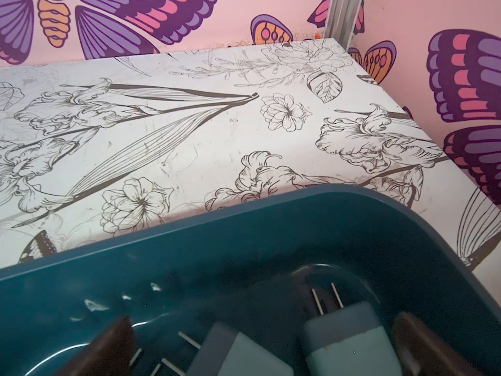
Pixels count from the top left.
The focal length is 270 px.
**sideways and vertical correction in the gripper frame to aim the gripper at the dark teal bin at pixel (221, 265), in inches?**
1.1in left, 1.0in down

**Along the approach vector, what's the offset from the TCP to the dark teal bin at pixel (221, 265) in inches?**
2.3in

